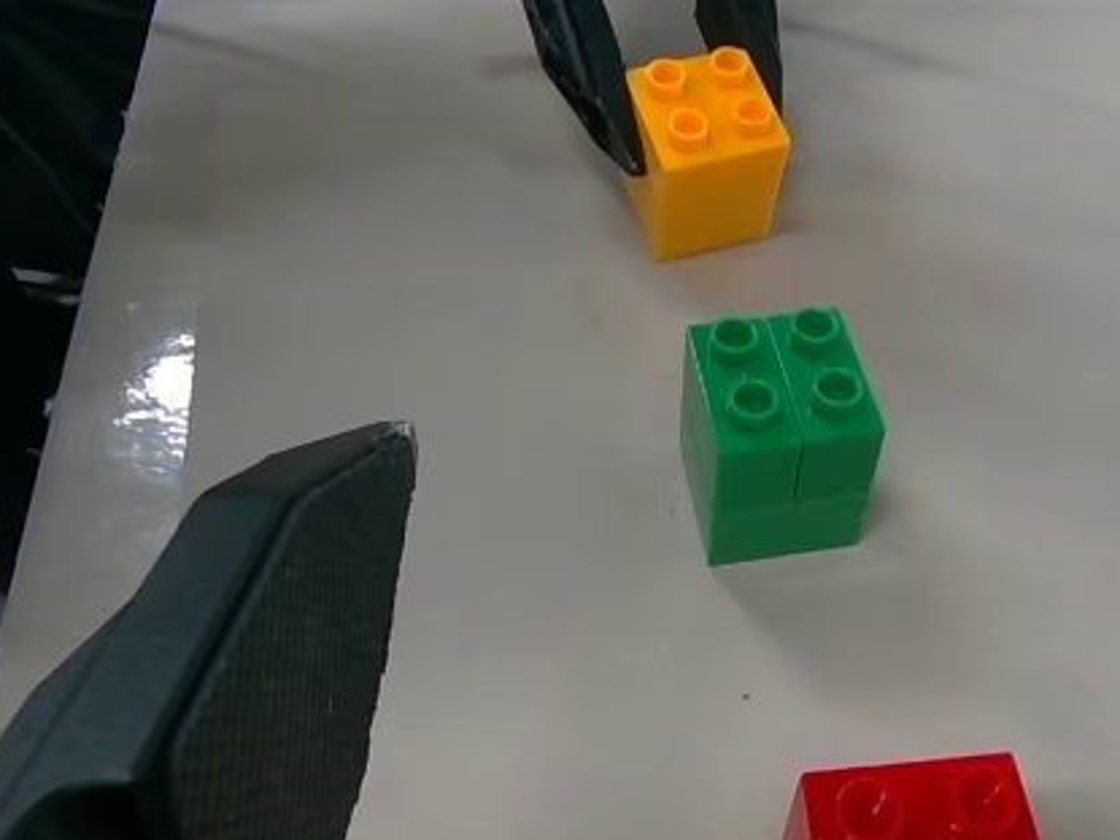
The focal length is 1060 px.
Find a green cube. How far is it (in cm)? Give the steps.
Position in the image: (843, 428)
Endpoints: (817, 310), (844, 491)
Size in the image = √((844 − 817)² + (491 − 310)²) = 183 px
Real size ≈ 3.4 cm
Distance from the camera = focal length × real size / size in the image = 1060 × 3.4 / 183 = 19.7 cm
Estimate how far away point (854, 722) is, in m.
0.191
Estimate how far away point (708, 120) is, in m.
0.251
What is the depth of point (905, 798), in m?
0.145
